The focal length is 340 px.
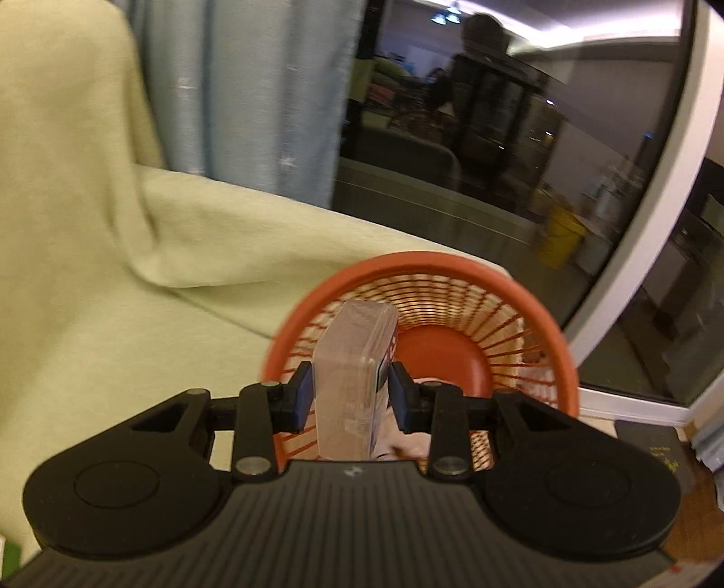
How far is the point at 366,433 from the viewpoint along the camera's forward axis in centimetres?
13.6

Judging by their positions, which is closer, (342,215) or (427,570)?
(427,570)

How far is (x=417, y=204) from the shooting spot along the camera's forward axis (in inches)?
37.69

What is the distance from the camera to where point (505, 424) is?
7.5 centimetres

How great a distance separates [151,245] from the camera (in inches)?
14.87

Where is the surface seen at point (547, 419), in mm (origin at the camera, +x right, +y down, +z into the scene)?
(53, 35, 76)

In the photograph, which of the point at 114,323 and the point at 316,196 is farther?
the point at 316,196

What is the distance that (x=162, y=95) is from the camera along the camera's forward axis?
1.020 feet

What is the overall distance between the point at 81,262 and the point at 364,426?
377 millimetres

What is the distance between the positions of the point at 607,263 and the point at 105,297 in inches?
43.84

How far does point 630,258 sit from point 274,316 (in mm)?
861

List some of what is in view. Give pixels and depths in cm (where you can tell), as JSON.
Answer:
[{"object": "orange basket", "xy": [453, 267], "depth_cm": 18.3}, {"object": "clear case", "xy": [351, 362]}]

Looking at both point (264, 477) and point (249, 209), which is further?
point (249, 209)

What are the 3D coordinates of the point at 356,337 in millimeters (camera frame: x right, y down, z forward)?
(1, 20, 140)

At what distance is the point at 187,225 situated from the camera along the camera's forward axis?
36.0 cm

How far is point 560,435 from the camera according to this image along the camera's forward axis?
0.206 ft

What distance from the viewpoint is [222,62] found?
0.955 ft

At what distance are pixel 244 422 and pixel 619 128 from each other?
3.723 feet
